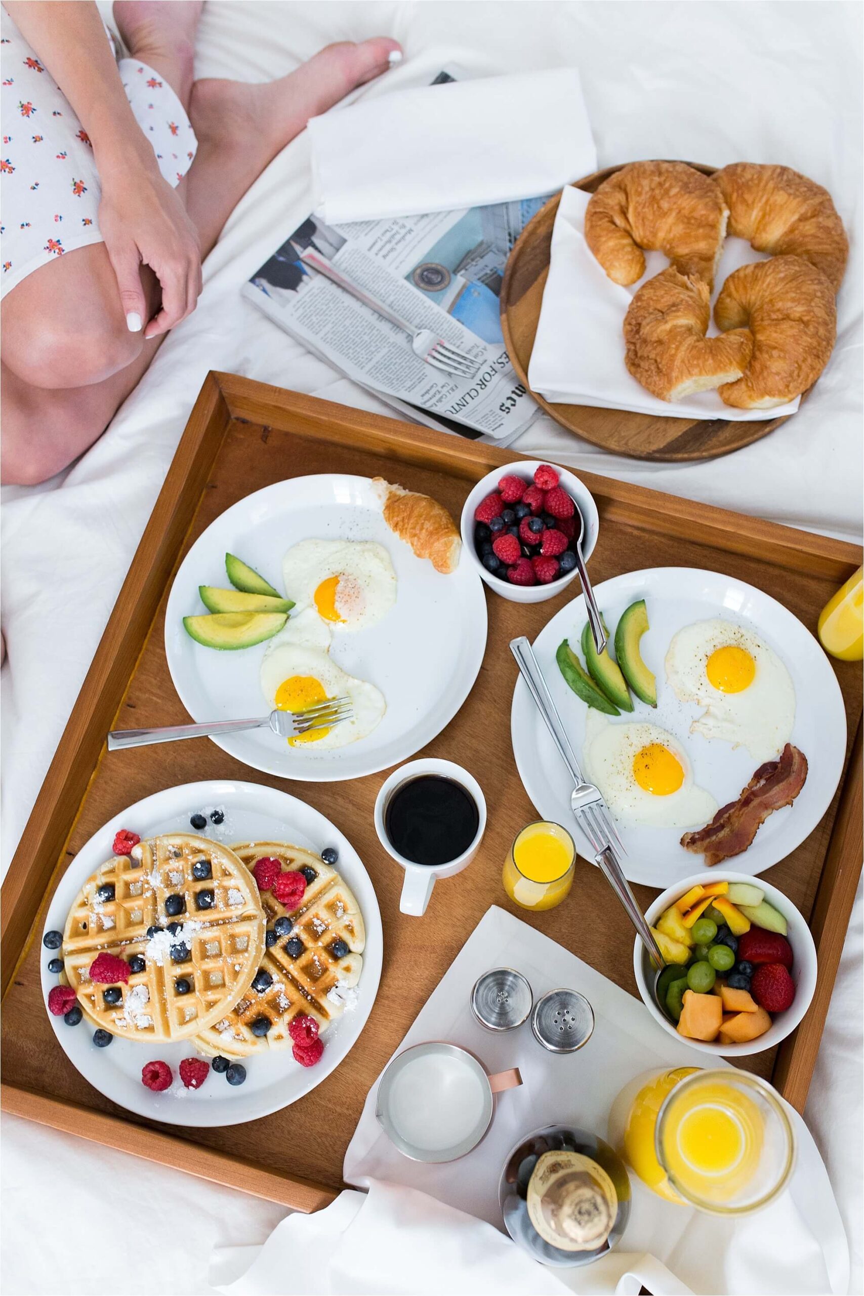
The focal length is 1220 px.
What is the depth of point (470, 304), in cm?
116.5
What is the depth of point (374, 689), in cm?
95.3
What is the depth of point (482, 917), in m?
0.893
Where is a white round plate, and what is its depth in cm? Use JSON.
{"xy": [265, 1068], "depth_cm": 85.8}
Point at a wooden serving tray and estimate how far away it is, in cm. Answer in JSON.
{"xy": [588, 416], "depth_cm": 106.9}
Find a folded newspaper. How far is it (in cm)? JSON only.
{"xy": [420, 295], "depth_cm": 117.1}
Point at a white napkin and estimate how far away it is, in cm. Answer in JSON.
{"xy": [451, 146], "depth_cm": 118.9}
